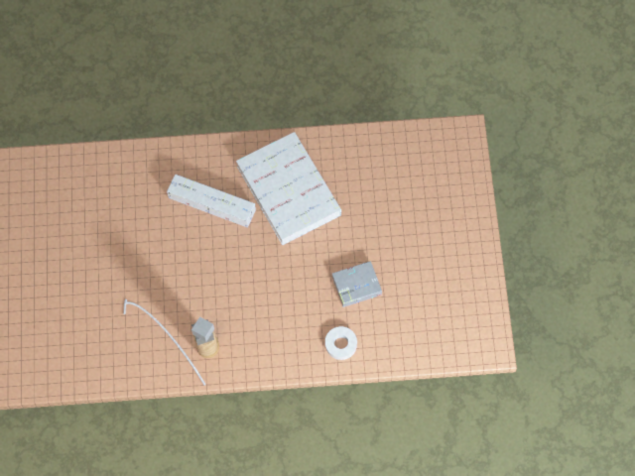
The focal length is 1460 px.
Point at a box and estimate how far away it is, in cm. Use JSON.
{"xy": [356, 284], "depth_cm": 317.0}
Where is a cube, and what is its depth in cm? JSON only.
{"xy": [202, 329], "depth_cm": 298.8}
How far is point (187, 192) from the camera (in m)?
3.240
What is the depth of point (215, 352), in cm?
312.8
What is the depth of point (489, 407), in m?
3.986
